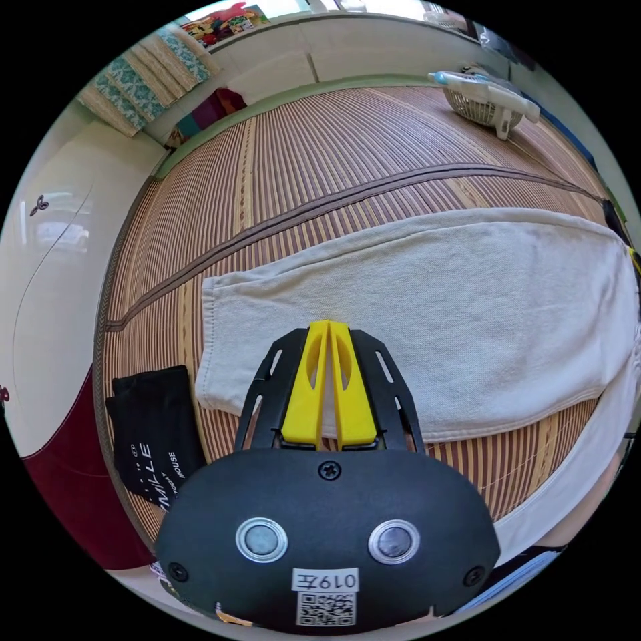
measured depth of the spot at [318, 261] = 22.5 cm
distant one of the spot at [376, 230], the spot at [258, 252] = the spot at [258, 252]
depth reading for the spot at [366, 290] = 20.6 cm
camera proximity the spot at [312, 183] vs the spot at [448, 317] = the spot at [448, 317]
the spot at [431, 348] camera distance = 17.4 cm
